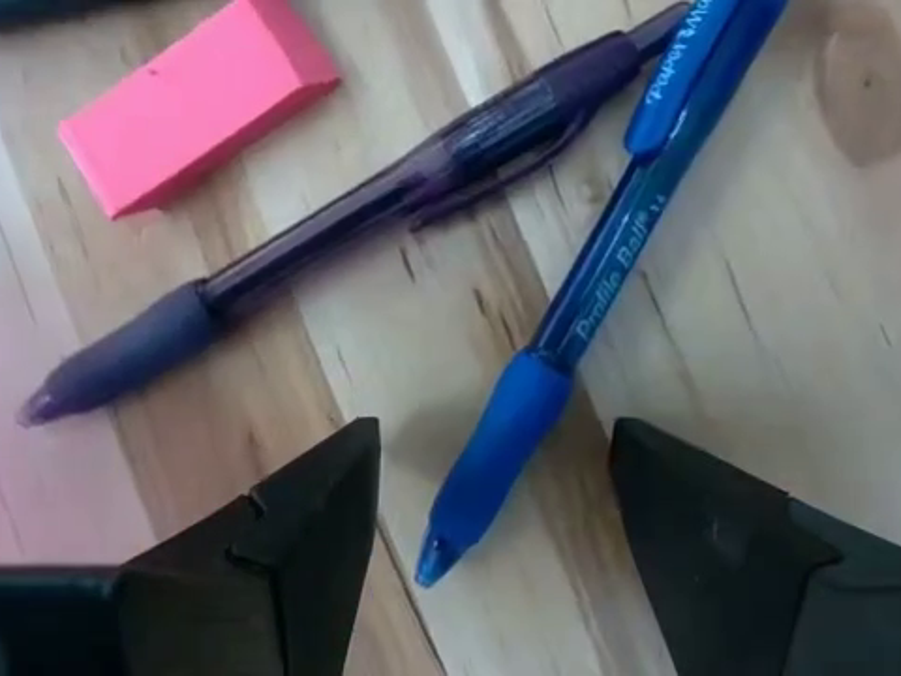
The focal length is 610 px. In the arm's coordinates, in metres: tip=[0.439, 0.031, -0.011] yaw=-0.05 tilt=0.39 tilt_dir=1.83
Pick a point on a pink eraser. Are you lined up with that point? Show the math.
Pink eraser: pixel (196, 102)
Spot straight below the gripper: (508, 449)
Gap right in the image: about -0.056 m
Gap up in the image: about 0.063 m
Image right, in the arm's axes = (cos(yaw), sin(yaw)) = (cos(-0.05), sin(-0.05)) = (0.999, -0.050)
Image up, in the arm's axes = (-sin(yaw), cos(yaw)) = (0.050, 0.999)
Move = gap right * image right + gap up * image up = -0.056 * (0.999, -0.050) + 0.063 * (0.050, 0.999) = (-0.053, 0.066) m
Goal = tip + move = (0.439, 0.031) + (-0.053, 0.066) = (0.386, 0.097) m
Distance to move = sqrt((-0.053)^2 + 0.066^2) = 0.085 m
Lined up (within 0.02 m)? 0.085 >= 0.02, so no
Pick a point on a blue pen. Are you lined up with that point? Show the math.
Blue pen: pixel (599, 303)
Spot straight below the gripper: (508, 449)
Gap right in the image: about 0.016 m
Gap up in the image: about 0.026 m
Image right, in the arm's axes = (cos(yaw), sin(yaw)) = (cos(-0.05), sin(-0.05)) = (0.999, -0.050)
Image up, in the arm's axes = (-sin(yaw), cos(yaw)) = (0.050, 0.999)
Move = gap right * image right + gap up * image up = 0.016 * (0.999, -0.050) + 0.026 * (0.050, 0.999) = (0.017, 0.025) m
Goal = tip + move = (0.439, 0.031) + (0.017, 0.025) = (0.456, 0.056) m
Distance to move = sqrt(0.017^2 + 0.025^2) = 0.030 m
Lined up (within 0.02 m)? 0.030 >= 0.02, so no
